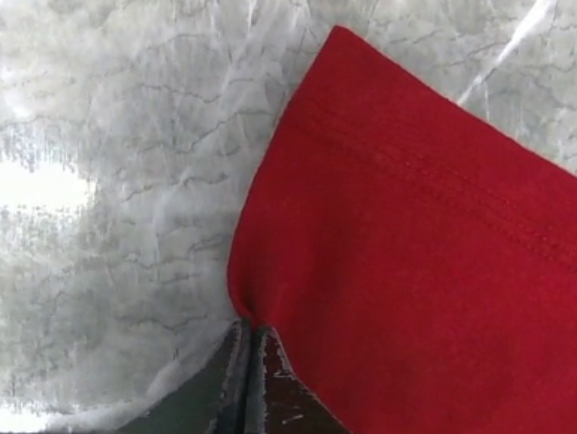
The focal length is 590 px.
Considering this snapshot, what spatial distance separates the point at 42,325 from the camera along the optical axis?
139 millimetres

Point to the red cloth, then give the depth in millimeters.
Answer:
[476,340], 166 millimeters

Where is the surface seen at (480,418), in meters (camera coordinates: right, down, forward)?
(0.057, 0.059, 0.168)

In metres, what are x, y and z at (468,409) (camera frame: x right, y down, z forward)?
(0.053, 0.056, 0.167)

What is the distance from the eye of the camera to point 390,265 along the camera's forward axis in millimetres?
158

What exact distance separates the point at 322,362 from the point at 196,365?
0.111 ft

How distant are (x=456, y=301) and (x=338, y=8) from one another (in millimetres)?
84

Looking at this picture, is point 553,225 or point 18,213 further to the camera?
point 553,225

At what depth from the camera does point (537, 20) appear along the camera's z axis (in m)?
0.16

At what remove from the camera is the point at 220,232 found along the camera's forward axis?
14.8cm

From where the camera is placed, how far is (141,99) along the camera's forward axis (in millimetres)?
141

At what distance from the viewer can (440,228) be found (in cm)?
16.1

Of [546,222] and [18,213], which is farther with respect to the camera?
[546,222]

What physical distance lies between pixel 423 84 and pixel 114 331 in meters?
0.10

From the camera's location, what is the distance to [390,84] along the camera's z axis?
0.507 ft

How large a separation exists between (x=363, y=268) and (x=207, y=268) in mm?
42

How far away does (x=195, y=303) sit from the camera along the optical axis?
0.484ft
